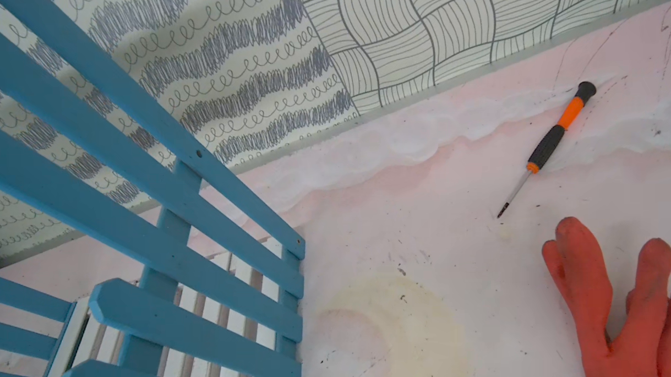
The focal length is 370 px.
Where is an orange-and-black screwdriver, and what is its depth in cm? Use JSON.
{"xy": [587, 88], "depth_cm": 32.9}
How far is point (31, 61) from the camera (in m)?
0.166
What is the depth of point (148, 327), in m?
0.190
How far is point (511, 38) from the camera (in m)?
0.411
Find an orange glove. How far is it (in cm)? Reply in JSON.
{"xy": [638, 368], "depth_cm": 20.4}
